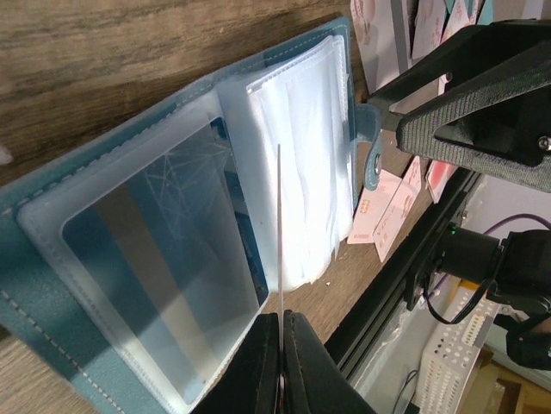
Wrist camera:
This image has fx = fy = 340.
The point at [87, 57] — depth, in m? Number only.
0.077
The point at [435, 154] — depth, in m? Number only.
0.155
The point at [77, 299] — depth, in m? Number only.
0.074
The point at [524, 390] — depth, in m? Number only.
3.154
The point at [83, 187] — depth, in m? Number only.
0.068
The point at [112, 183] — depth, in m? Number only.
0.072
